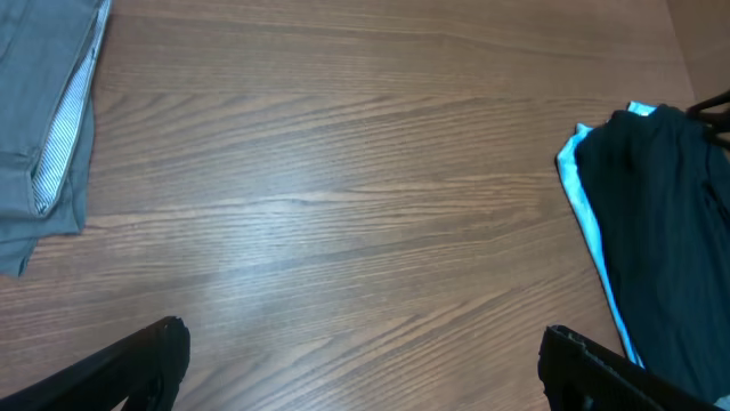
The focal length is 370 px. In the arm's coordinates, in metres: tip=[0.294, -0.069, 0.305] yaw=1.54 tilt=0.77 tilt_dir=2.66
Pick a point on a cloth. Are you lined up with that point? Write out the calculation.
Cloth: at (51, 29)
Where the gripper would land if lowered vertically: (243, 299)
Offset right in the image ≈ -0.175 m
Offset up in the image ≈ 0.218 m
Image right, in the arm's axes = (cos(yaw), sin(yaw)) = (cos(1.54), sin(1.54)) = (0.031, 1.000)
Image up, in the arm's axes = (-sin(yaw), cos(yaw)) = (-1.000, 0.031)
Move = offset right × image right + offset up × image up = -0.175 × (0.031, 1.000) + 0.218 × (-1.000, 0.031) = (-0.223, -0.168) m
New position = tip + move = (0.294, -0.069) + (-0.223, -0.168) = (0.071, -0.237) m
Length of the move = √((-0.223)² + (-0.168)²) = 0.279 m
Lined up (within 0.02 m)? 0.279 ≥ 0.02, so no
